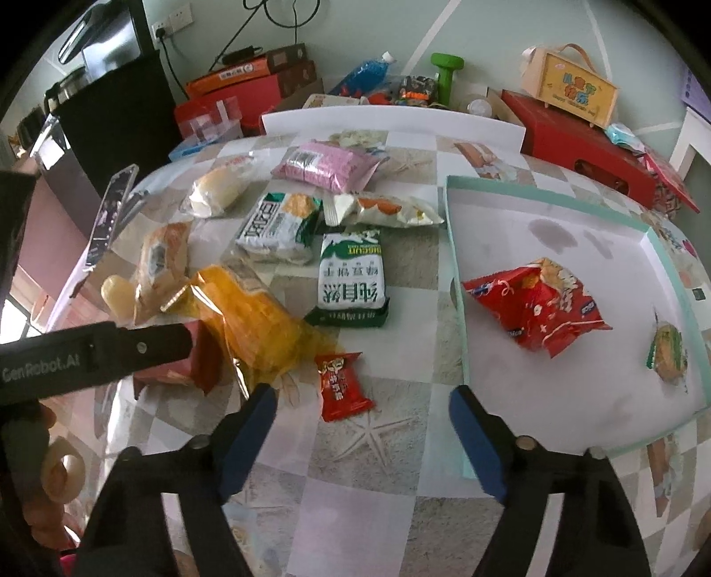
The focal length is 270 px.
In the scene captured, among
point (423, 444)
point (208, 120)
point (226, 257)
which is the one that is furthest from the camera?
point (208, 120)

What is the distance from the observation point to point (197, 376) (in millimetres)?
144

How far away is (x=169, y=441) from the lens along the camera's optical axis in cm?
14.1

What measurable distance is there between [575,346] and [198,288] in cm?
25.4

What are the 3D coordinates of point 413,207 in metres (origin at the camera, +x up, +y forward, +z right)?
(0.078, 0.191, 0.040)

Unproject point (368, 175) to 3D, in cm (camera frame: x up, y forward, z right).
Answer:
(13.0, 23.5, 0.8)

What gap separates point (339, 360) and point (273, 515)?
0.103m

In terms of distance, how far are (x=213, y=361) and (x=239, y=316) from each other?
0.055 m

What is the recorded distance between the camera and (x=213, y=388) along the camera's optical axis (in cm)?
16.0

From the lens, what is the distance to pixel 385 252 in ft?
0.683

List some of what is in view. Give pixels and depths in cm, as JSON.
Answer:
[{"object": "small red sweet wrapper", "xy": [342, 385], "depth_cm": 15.2}]

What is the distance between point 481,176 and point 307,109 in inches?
10.82

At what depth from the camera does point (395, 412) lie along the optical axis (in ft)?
0.485

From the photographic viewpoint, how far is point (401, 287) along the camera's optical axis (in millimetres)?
190

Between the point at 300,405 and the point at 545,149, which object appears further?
the point at 545,149

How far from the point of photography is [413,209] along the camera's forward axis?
190 millimetres

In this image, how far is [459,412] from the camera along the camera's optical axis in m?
0.096
